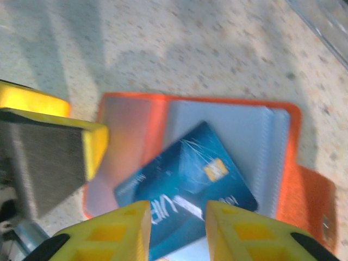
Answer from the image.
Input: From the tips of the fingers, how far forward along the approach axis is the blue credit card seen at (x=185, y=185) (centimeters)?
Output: Approx. 3.5 cm.
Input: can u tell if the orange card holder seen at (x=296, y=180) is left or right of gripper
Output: Going by the photo, right.
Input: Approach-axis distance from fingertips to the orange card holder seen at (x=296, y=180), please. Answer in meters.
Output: 0.016 m from the fingertips.
